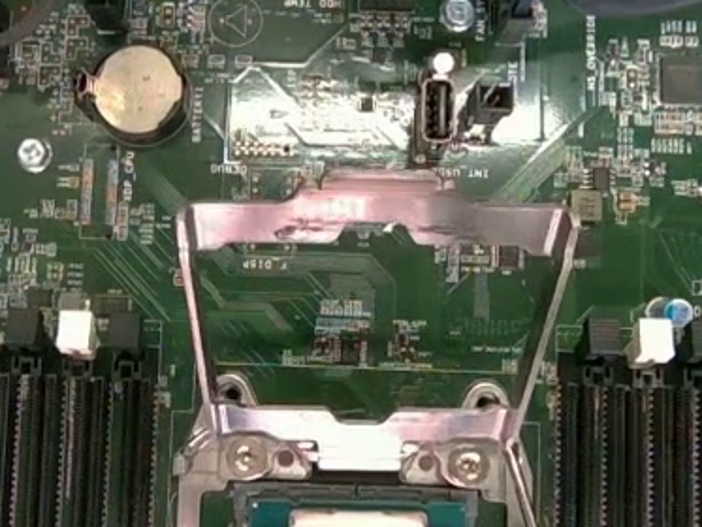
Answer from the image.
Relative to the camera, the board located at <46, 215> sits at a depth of 16.4 cm.
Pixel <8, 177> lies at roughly 16.4 cm from the camera.
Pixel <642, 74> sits 17.5 cm from the camera.
